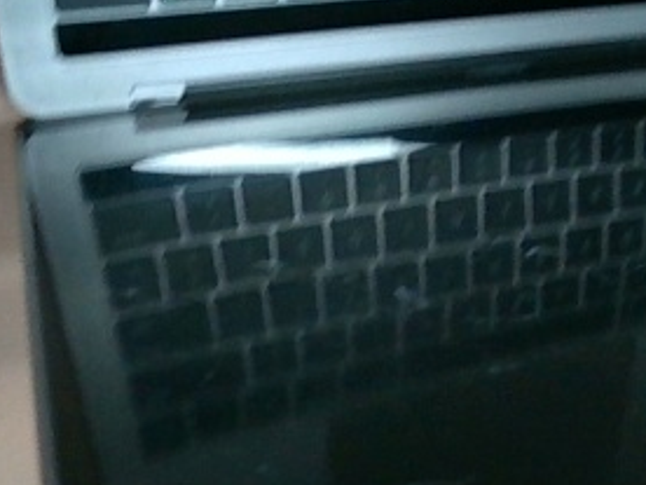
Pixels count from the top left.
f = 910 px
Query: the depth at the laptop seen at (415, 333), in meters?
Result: 0.165 meters
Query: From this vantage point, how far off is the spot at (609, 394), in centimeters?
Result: 15.0 centimeters
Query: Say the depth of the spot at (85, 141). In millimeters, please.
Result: 250 millimeters
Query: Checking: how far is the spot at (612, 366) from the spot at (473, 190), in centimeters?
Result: 7.3 centimeters
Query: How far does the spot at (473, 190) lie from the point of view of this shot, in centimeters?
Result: 22.0 centimeters
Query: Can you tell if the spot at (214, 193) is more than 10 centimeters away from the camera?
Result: yes
